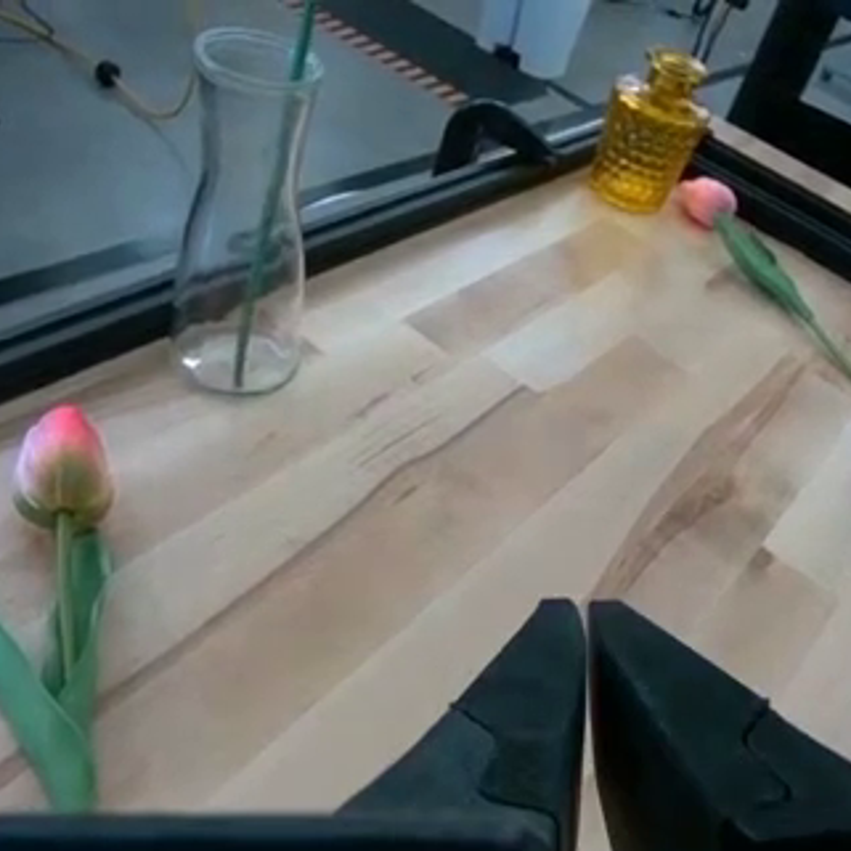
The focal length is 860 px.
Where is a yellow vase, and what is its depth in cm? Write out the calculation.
Position in the image: (656, 120)
Edges: (608, 116), (696, 145)
Apparent size = √((696 − 608)² + (145 − 116)²) = 93 px
Real size ≈ 6.5 cm
Depth = focal length × real size / apparent size = 860 × 6.5 / 93 = 60.1 cm
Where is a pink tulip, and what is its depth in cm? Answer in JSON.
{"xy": [62, 475], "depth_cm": 29.7}
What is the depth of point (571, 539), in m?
0.38
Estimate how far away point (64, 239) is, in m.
1.79
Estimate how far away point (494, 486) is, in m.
0.39
